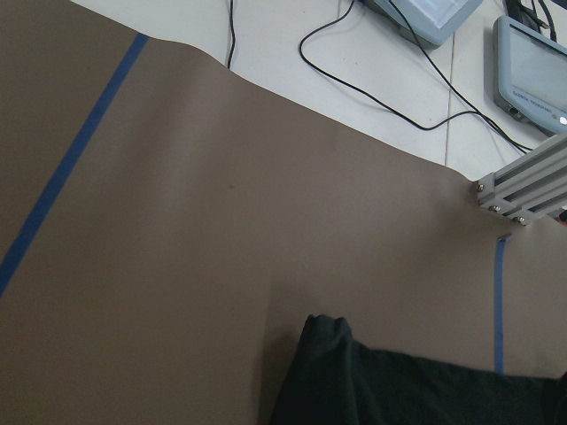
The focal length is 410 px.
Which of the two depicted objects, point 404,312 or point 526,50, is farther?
point 526,50

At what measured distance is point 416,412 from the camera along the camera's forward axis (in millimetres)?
323

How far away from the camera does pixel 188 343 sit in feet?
0.944

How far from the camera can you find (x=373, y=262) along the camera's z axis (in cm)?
36.6

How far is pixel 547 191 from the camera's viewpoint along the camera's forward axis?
1.285 ft

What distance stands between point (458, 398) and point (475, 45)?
64.9 cm

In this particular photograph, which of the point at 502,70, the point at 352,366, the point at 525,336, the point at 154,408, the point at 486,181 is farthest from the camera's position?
the point at 502,70

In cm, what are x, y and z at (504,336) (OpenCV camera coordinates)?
(20.7, 11.4, 38.5)

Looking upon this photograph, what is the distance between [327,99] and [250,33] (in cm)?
14.0

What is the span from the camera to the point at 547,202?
0.407 m

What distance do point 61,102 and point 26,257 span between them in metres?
0.127

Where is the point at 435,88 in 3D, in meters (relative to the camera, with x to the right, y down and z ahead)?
(0.243, -0.204, 0.661)

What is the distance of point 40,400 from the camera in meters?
0.247

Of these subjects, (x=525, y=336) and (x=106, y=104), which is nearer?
(x=106, y=104)

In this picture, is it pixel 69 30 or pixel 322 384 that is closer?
pixel 322 384

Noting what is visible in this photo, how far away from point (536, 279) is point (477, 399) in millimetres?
155

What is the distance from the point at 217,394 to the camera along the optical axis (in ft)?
0.927

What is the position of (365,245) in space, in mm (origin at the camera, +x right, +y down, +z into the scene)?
(73, 28, 370)

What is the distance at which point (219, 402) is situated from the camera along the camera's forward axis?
281 mm

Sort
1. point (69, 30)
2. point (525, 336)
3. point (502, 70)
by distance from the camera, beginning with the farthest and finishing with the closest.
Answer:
point (502, 70) → point (525, 336) → point (69, 30)

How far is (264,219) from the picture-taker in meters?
0.345

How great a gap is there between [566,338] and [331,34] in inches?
19.60

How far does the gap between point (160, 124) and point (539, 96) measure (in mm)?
656
